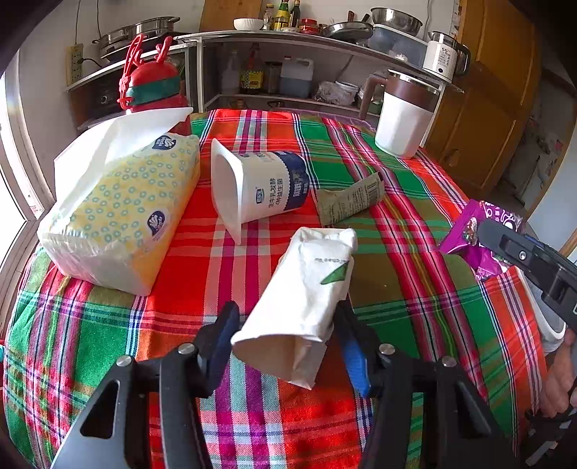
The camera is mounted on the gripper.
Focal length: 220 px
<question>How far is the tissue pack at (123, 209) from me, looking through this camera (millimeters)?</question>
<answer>107 millimeters</answer>
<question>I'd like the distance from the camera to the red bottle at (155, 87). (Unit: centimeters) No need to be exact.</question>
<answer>14 centimeters</answer>
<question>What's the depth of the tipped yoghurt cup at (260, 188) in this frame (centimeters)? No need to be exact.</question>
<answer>13 centimeters</answer>
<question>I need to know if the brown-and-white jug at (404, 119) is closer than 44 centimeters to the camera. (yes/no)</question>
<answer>Yes</answer>
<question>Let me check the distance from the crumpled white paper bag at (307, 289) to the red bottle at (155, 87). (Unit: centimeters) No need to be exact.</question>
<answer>22 centimeters</answer>
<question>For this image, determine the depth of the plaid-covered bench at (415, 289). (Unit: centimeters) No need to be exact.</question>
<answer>15 centimeters</answer>
